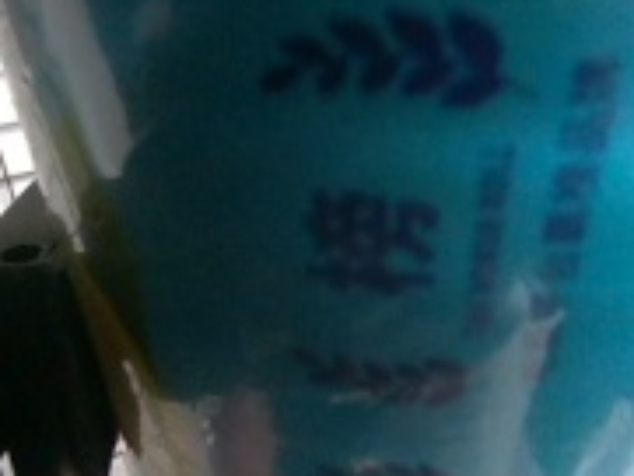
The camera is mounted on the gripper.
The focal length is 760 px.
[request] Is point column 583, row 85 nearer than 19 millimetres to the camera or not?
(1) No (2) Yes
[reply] 1
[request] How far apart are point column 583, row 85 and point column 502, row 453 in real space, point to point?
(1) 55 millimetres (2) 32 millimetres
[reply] 2
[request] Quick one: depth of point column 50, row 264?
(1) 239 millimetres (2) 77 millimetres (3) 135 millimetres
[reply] 2
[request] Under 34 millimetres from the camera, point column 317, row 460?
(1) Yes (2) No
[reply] 2
